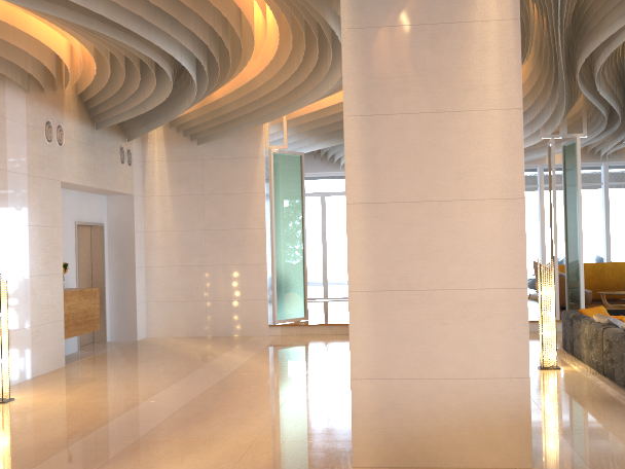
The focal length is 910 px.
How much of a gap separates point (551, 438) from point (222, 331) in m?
9.94

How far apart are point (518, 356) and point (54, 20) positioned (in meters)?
5.46

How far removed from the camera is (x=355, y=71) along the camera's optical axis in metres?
6.52

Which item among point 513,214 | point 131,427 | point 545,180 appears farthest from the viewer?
point 545,180

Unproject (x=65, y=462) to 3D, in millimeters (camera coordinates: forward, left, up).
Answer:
(6816, 1866, -1718)

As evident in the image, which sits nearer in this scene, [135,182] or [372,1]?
[372,1]

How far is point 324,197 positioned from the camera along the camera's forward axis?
2385cm

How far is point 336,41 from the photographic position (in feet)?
34.9

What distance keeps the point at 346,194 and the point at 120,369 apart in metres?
6.67

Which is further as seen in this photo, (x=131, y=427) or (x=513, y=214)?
(x=131, y=427)

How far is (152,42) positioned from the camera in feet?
29.7

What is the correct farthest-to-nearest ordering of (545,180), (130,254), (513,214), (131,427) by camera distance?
(545,180)
(130,254)
(131,427)
(513,214)

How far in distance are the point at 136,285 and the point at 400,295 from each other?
34.2 ft

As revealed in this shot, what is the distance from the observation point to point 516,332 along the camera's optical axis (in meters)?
6.38

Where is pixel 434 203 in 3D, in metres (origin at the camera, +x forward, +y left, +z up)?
(6.45, -0.86, 0.22)

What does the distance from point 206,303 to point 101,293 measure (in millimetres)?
1910

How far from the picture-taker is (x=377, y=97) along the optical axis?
6497mm

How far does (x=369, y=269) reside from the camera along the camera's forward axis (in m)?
6.49

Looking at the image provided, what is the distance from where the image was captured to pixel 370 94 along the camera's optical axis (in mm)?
6505

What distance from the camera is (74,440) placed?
7599 mm

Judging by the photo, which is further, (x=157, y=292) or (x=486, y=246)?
(x=157, y=292)

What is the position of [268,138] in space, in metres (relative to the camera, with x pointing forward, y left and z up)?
(16.75, 0.81, 1.77)

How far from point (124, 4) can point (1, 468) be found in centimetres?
378
